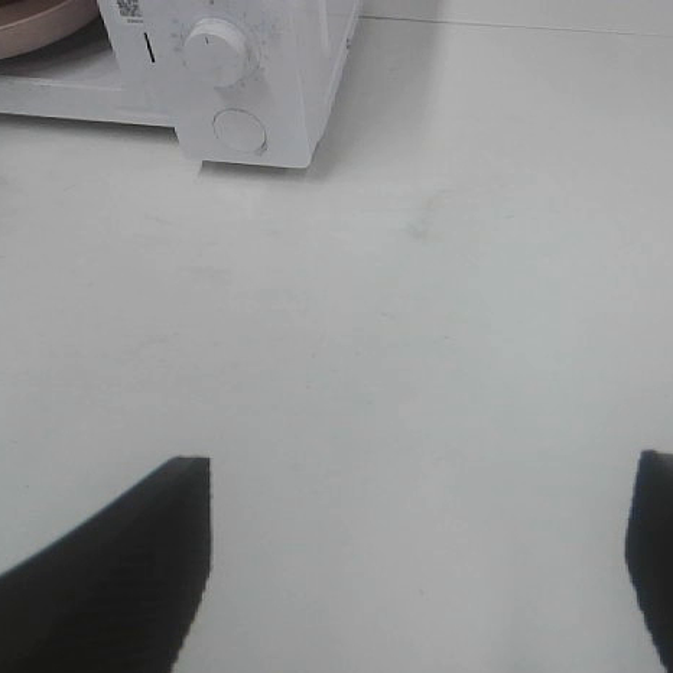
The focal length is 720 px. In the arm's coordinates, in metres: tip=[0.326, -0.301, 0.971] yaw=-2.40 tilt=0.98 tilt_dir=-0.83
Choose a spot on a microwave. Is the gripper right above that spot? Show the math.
Microwave: at (240, 75)
Spot straight below the gripper: below the picture
Error right in the picture ≈ -0.105 m
Error up in the picture ≈ 0.337 m
Picture right, in the arm's axes = (cos(yaw), sin(yaw)) = (cos(-2.40), sin(-2.40)) = (-0.737, -0.675)
Picture up, in the arm's axes = (-sin(yaw), cos(yaw)) = (0.675, -0.737)
Move = error right · picture right + error up · picture up = -0.105 · (-0.737, -0.675) + 0.337 · (0.675, -0.737) = (0.305, -0.177) m
New position = tip + move = (0.326, -0.301) + (0.305, -0.177) = (0.631, -0.478) m
Length of the move = √(0.305² + (-0.177)²) = 0.353 m
Lined up (within 0.02 m)? 0.353 ≥ 0.02, so no
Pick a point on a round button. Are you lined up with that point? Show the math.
Round button: at (240, 130)
Spot straight below the gripper: below the picture
Error right in the picture ≈ -0.114 m
Error up in the picture ≈ 0.347 m
Picture right, in the arm's axes = (cos(yaw), sin(yaw)) = (cos(-2.40), sin(-2.40)) = (-0.737, -0.675)
Picture up, in the arm's axes = (-sin(yaw), cos(yaw)) = (0.675, -0.737)
Move = error right · picture right + error up · picture up = -0.114 · (-0.737, -0.675) + 0.347 · (0.675, -0.737) = (0.318, -0.179) m
New position = tip + move = (0.326, -0.301) + (0.318, -0.179) = (0.644, -0.480) m
Length of the move = √(0.318² + (-0.179)²) = 0.365 m
Lined up (within 0.02 m)? 0.365 ≥ 0.02, so no
